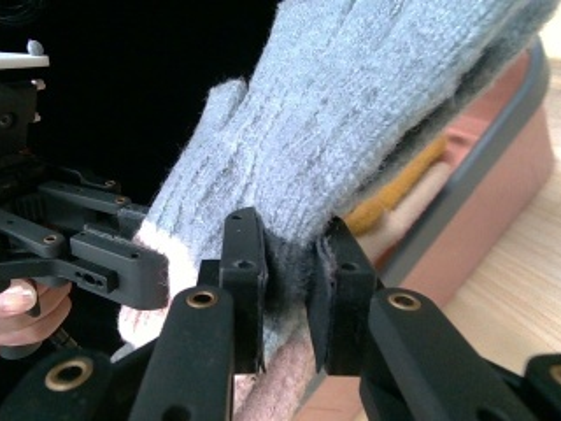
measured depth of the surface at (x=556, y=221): 221 mm
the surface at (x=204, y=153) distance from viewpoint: 143 mm
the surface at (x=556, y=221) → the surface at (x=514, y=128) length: 82 mm
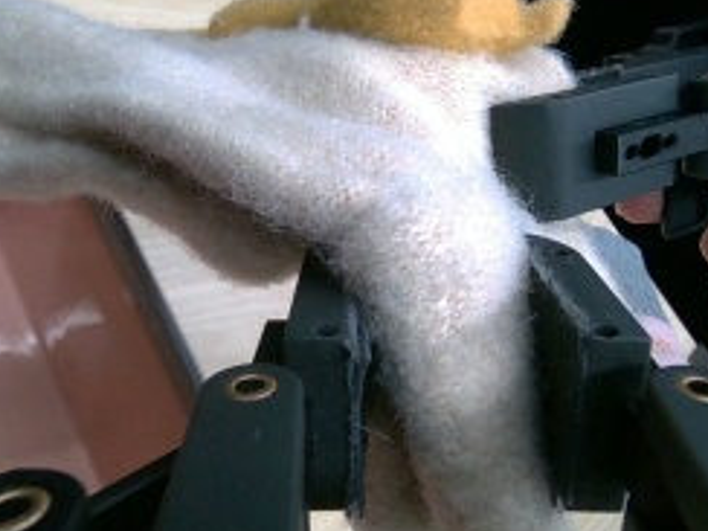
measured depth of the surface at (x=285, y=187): 91 mm
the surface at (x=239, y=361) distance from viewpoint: 314 mm
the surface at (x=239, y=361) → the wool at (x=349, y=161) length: 239 mm
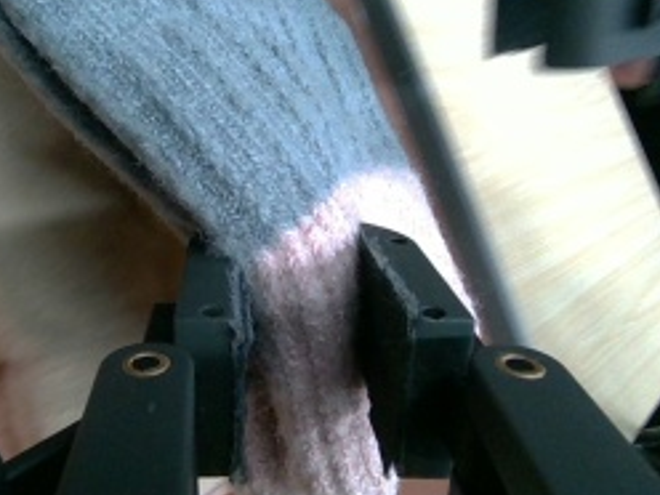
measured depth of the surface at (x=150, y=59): 86 mm
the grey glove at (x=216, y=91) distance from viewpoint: 90 mm
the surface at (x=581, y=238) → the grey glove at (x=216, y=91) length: 442 mm
